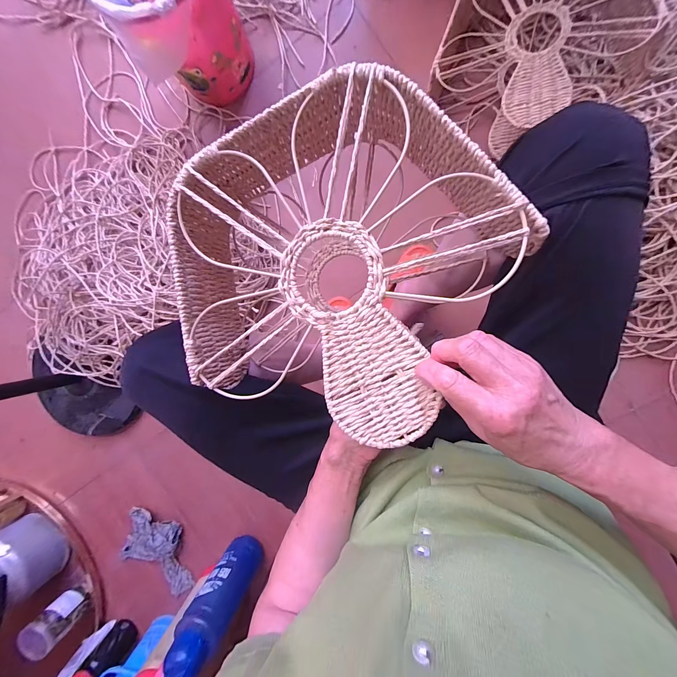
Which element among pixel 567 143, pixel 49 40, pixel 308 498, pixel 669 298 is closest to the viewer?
pixel 567 143

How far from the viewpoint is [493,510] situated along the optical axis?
26.4cm

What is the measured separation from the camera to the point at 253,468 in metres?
0.36

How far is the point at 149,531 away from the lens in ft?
2.67

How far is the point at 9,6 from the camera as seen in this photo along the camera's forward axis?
0.76 m

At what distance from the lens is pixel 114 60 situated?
0.75m

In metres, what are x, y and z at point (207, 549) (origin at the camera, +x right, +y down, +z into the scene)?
(-0.395, 0.638, 0.878)

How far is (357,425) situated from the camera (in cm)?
29.0

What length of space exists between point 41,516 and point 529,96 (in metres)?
1.59

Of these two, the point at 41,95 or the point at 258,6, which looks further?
the point at 41,95

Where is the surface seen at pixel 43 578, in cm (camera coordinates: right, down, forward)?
(-84.6, 68.7, 83.2)

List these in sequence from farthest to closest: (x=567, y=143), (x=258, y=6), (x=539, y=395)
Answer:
(x=258, y=6) > (x=567, y=143) > (x=539, y=395)

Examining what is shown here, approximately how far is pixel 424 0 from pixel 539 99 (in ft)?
1.35

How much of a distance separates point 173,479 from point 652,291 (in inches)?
51.28

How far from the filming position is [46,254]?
737 millimetres

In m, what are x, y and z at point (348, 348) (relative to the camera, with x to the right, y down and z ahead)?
(0.010, 0.010, 0.290)

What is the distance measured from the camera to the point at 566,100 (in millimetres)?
517

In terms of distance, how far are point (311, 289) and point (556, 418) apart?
295 mm

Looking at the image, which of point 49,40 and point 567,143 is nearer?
point 567,143

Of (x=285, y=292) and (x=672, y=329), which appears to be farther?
(x=672, y=329)

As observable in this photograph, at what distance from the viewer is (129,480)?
2.786 ft

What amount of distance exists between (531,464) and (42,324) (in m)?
1.02

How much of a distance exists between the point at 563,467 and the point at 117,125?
45.12 inches
